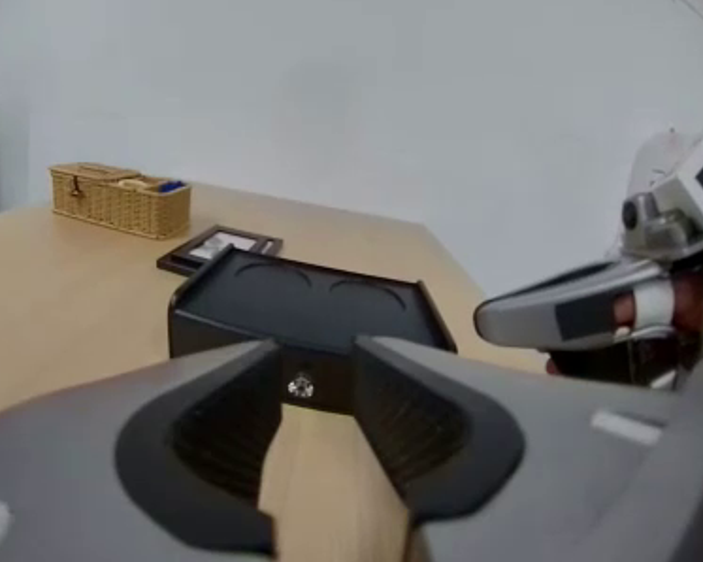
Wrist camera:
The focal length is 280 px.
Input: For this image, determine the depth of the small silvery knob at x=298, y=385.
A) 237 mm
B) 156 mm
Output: A
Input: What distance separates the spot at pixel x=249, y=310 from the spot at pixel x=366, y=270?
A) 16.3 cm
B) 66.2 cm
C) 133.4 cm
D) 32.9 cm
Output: D
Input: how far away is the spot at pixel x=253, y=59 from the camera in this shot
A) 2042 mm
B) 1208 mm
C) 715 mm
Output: C
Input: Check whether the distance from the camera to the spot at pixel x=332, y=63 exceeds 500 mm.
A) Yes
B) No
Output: A
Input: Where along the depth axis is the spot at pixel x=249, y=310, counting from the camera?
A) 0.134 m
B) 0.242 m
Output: B
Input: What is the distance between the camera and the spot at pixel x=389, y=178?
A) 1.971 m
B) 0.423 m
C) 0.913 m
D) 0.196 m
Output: C
